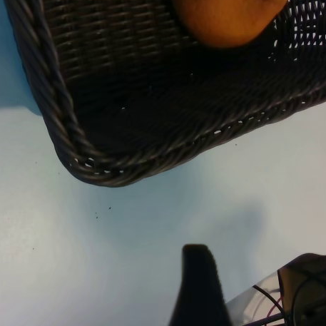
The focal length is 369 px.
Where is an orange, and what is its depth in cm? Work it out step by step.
Position in the image: (225, 16)
Endpoints: (178, 16), (275, 16)
Apparent span = 275 - 178 = 97 px
Real span ≈ 5.9 cm
Distance from the camera = focal length × real span / apparent span = 369 × 5.9 / 97 = 22.4 cm
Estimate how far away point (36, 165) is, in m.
0.22
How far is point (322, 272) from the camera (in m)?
0.43
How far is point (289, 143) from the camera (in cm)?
31.8
